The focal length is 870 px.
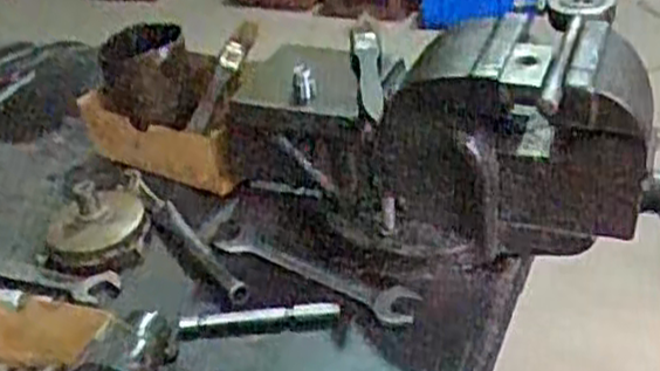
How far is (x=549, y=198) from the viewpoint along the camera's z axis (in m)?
0.602

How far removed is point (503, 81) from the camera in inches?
20.97

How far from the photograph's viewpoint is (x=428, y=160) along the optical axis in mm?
593

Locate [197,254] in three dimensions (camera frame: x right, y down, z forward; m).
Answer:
(-0.100, 0.052, 0.658)

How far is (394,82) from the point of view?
0.612m

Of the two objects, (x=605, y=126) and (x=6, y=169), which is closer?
(x=605, y=126)

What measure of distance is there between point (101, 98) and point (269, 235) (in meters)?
0.227

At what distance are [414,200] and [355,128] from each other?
6.8 centimetres

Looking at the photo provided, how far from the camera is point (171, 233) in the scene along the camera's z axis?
0.676m

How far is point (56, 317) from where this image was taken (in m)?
0.559

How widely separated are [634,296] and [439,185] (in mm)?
899

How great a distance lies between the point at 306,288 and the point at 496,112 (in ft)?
0.605

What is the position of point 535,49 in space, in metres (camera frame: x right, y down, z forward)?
(0.132, -0.087, 0.552)

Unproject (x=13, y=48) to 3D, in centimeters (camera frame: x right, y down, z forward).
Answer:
(-36.2, -15.7, 100.2)

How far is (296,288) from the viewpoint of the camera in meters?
0.621

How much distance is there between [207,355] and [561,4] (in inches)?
13.60

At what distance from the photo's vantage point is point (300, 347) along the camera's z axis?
1.862 ft

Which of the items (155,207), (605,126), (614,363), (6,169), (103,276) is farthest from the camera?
(614,363)

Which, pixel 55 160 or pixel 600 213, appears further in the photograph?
pixel 55 160

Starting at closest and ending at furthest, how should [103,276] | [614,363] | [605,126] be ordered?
1. [605,126]
2. [103,276]
3. [614,363]

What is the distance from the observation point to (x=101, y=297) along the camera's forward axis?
0.627 m

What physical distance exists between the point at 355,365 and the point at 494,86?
0.198 m

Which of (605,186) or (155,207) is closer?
(605,186)
